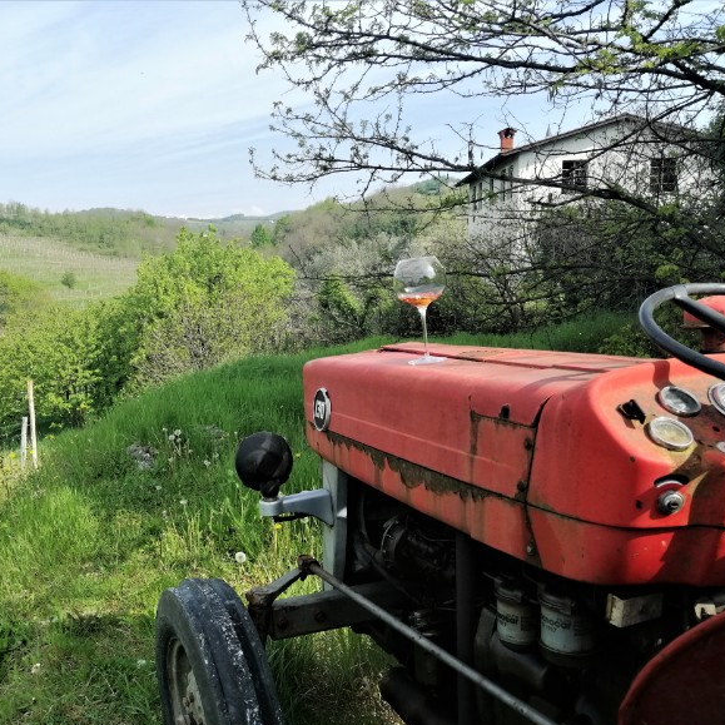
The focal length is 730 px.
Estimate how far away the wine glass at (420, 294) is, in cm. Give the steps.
Edge pixels: (418, 256), (418, 364)
Physical span ~ 29.6 cm
Span in pixels = 364 - 256 = 108 px
Distance = focal length * physical span / span in pixels = 730 * 29.6 / 108 = 200.1 cm
